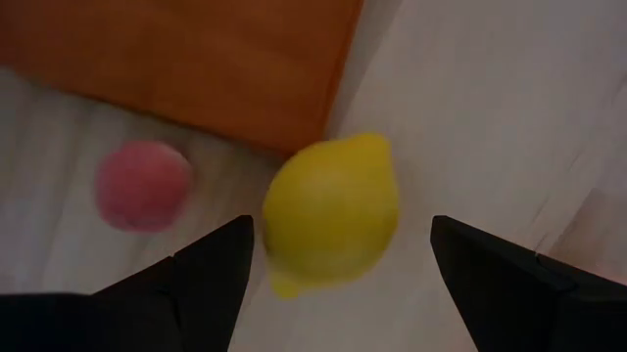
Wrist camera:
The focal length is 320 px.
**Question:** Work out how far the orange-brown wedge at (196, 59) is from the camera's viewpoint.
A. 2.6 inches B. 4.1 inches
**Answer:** B. 4.1 inches

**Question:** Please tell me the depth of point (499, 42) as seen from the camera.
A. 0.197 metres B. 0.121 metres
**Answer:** B. 0.121 metres

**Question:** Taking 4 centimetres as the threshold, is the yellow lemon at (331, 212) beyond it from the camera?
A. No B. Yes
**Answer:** B. Yes

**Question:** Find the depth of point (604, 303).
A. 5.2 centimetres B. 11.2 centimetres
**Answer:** A. 5.2 centimetres

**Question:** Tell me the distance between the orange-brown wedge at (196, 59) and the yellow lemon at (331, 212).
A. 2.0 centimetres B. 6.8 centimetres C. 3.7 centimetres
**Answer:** B. 6.8 centimetres

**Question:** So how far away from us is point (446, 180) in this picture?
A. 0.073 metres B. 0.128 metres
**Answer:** B. 0.128 metres

